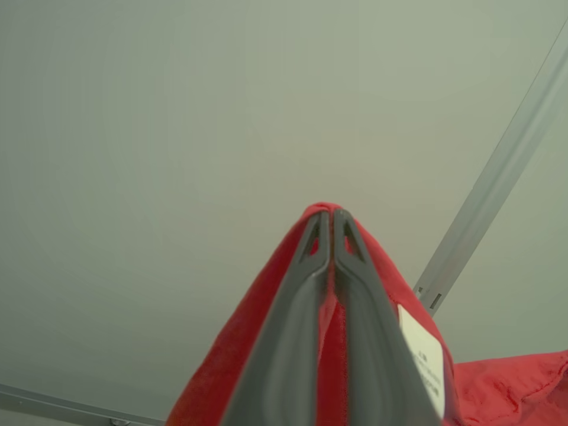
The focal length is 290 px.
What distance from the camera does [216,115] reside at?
422 millimetres

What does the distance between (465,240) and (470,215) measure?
48 mm

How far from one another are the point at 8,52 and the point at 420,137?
23.21 inches

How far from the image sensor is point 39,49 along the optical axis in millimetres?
390

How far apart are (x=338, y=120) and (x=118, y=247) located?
387 mm

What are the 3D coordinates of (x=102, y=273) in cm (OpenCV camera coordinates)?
(-28.0, 9.3, 48.1)

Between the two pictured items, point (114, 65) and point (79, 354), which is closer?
point (114, 65)

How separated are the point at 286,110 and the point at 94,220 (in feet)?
1.070

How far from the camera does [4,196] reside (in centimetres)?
44.2

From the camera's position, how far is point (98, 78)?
0.403m

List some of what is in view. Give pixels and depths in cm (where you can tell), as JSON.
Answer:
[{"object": "white label", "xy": [425, 355]}, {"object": "plain wall", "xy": [120, 119], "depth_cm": 41.8}, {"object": "metal rail", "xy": [504, 160], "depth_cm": 46.2}, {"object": "garment", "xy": [227, 367]}]

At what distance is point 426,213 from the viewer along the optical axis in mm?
478

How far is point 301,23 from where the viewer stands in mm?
395

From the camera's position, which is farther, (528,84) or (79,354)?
(79,354)

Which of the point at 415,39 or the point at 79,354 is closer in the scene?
the point at 415,39

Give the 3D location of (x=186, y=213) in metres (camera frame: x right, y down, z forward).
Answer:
(-0.146, 0.000, 0.459)

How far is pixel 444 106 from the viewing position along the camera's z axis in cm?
43.3

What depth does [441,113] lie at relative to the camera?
0.436 meters
